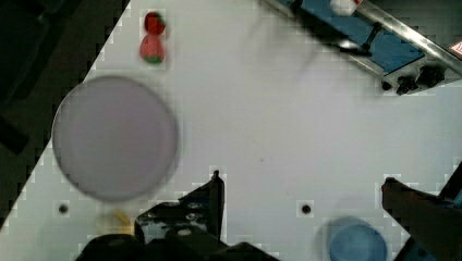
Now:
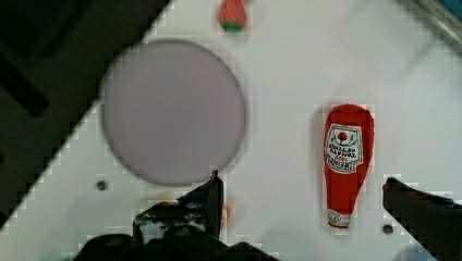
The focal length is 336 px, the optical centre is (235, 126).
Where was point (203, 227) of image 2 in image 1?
on the gripper
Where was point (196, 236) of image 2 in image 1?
on the gripper
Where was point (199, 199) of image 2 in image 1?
on the gripper
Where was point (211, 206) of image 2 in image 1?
on the gripper
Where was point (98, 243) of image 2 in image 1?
on the gripper
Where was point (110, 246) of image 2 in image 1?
on the gripper
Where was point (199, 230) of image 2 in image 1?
on the gripper
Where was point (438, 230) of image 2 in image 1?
on the gripper
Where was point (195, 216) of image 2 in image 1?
on the gripper
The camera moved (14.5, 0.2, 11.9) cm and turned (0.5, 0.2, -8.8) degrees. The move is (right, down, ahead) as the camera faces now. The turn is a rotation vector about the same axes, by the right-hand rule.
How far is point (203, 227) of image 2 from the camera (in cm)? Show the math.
In image 1: it moves with the camera, so can't triangulate
Estimated depth ≈ 10.9 cm
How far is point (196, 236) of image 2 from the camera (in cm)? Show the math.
In image 1: it moves with the camera, so can't triangulate
Estimated depth ≈ 9.9 cm
